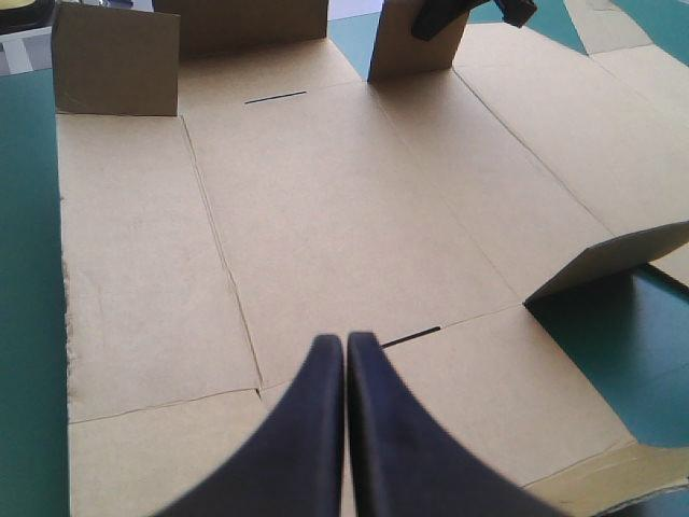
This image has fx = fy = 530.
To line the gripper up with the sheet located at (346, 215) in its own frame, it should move 0.2 inches right and 2.7 inches down.
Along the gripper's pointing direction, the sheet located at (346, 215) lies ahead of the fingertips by 12.2 inches.
